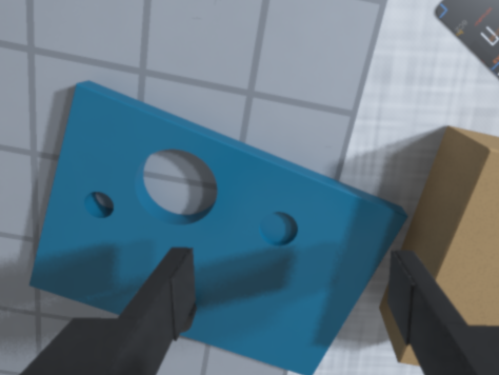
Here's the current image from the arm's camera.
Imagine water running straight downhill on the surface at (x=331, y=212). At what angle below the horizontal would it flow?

0 degrees.

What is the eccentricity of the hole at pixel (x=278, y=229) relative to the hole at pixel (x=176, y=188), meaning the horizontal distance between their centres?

0.053 m.

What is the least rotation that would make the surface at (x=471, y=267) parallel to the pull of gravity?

90 degrees.

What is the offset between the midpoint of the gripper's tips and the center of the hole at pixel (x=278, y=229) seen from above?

0.007 m.

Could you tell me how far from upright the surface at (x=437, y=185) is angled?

0 degrees.

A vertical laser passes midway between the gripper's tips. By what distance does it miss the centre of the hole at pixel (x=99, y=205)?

0.093 m.

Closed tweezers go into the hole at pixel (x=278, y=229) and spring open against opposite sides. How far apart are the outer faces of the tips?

0.019 m.

